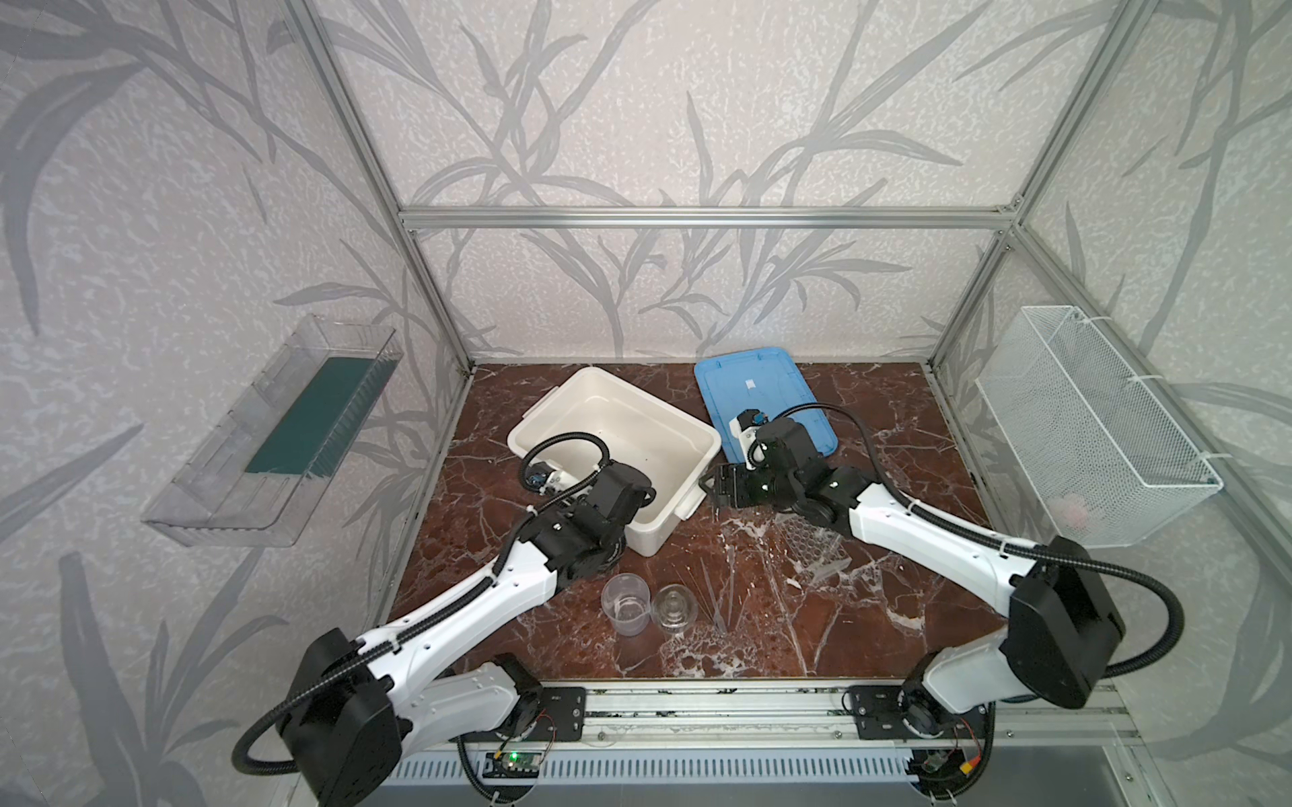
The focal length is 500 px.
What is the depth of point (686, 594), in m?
0.830
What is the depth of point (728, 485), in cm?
74.4
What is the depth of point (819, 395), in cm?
116.3
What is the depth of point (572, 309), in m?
1.162
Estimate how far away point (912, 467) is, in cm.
104.9
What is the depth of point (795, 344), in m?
1.255
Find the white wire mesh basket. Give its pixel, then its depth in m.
(1105, 456), 0.644 m
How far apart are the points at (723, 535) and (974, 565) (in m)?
0.519
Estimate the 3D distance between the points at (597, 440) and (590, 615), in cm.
38.1
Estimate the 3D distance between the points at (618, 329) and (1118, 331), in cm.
94.4
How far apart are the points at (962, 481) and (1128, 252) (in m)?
0.486
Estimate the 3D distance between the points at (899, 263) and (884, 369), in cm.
27.0
